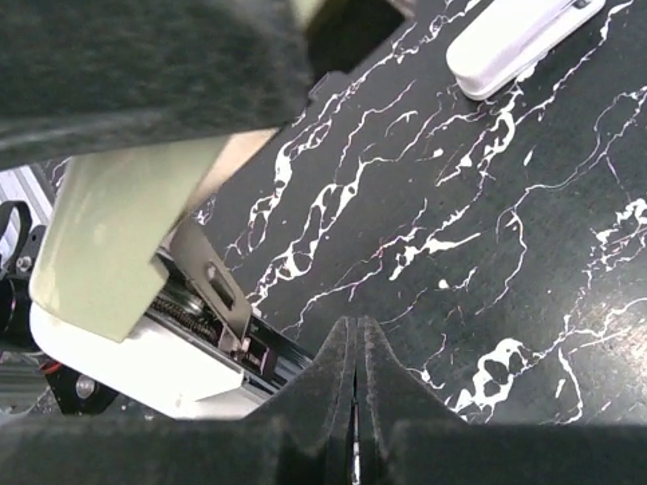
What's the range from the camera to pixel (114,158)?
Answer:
The camera is 0.081 metres from pixel (114,158).
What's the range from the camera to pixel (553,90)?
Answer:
The camera is 0.327 metres from pixel (553,90).
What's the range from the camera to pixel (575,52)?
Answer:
The camera is 0.328 metres from pixel (575,52).
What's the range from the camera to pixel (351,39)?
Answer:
The camera is 0.063 metres from pixel (351,39).
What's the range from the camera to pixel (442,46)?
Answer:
The camera is 0.374 metres from pixel (442,46).
